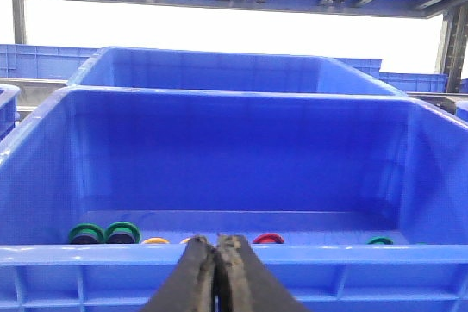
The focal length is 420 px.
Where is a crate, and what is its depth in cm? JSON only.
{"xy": [115, 66], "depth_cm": 75.7}
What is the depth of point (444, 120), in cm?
45.7
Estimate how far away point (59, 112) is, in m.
0.431
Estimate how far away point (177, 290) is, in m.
0.083
